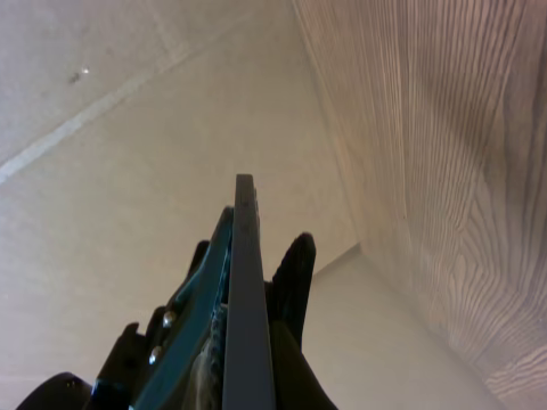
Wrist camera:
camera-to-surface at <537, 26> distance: 19.2 centimeters
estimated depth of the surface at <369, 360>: 86.3 centimeters
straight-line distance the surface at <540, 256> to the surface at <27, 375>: 76.4 centimeters
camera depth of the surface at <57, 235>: 45.8 centimeters
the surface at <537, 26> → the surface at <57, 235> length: 50.6 centimeters
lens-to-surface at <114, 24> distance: 33.2 centimeters
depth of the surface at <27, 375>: 62.3 centimeters
